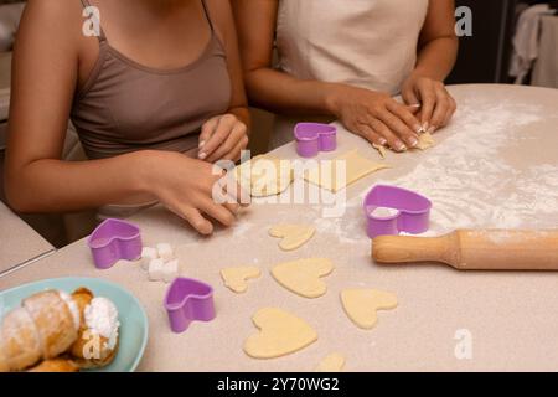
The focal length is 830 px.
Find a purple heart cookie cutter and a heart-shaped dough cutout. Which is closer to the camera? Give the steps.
Purple heart cookie cutter: at (401, 215), depth ≈ 104.6 cm
Heart-shaped dough cutout: at (278, 334), depth ≈ 89.7 cm
Depths: 89.7 < 104.6
Closer: heart-shaped dough cutout
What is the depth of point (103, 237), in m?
1.023
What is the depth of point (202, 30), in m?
1.378
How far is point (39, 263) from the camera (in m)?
1.014
